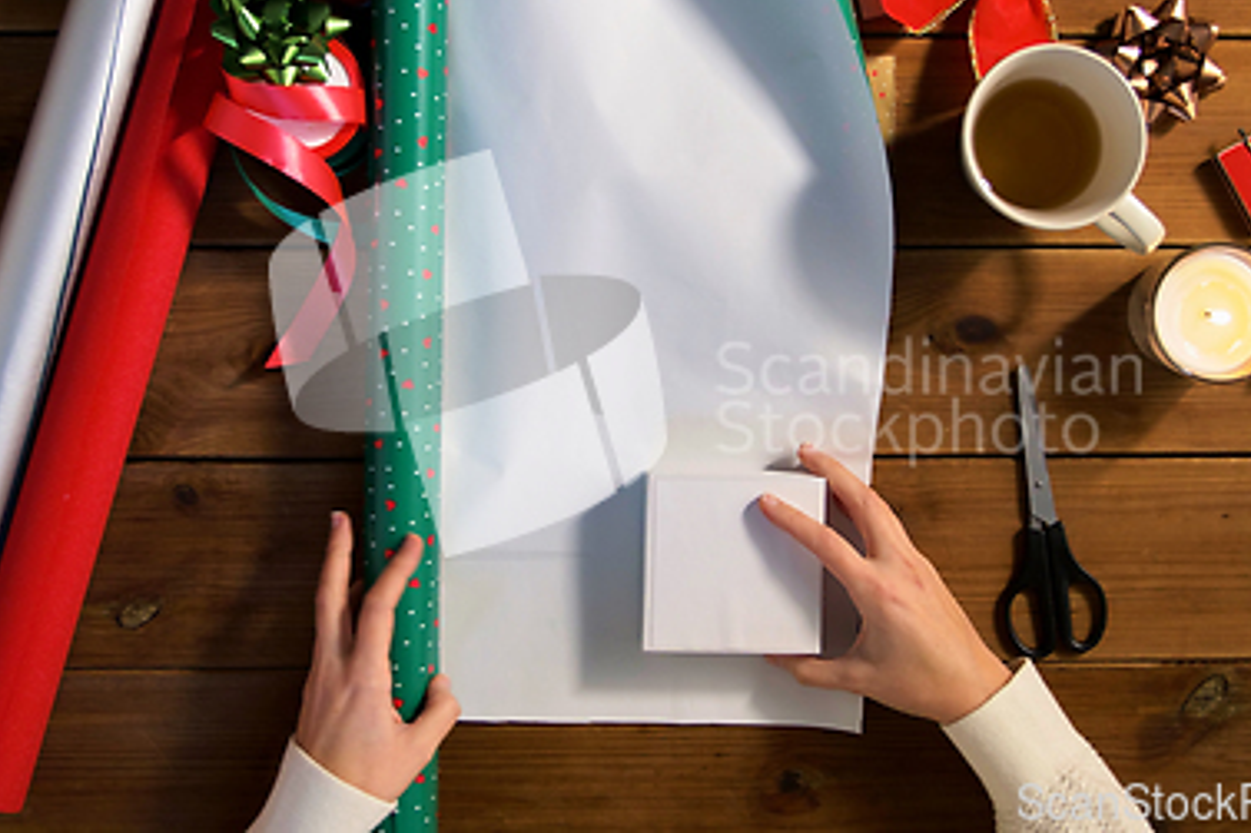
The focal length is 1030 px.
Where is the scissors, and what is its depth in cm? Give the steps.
Location: (1046, 552)
Endpoints: (1023, 366), (1056, 645)
Span in the image = √((1056 - 1023)² + (645 - 366)²) = 281 px
Real span ≈ 15.4 cm
Depth = focal length · real span / span in the image = 1030 · 15.4 / 281 = 56.4 cm
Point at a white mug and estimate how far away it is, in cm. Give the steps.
Location: (1113, 144)
Endpoints: (1017, 51), (1143, 253)
Span in the image = √((1143 - 1017)² + (253 - 51)²) = 238 px
Real span ≈ 11.9 cm
Depth = focal length · real span / span in the image = 1030 · 11.9 / 238 = 51.5 cm
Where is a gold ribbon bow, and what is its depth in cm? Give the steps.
Location: (1166, 58)
Endpoints: (1129, 8), (1196, 114)
Span in the image = √((1196 - 1129)² + (114 - 8)²) = 125 px
Real span ≈ 6.7 cm
Depth = focal length · real span / span in the image = 1030 · 6.7 / 125 = 55.2 cm
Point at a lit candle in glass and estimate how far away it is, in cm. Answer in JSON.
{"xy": [1209, 313], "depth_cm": 54.5}
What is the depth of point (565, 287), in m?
0.557
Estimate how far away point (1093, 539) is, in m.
0.573
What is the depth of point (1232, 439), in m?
0.576
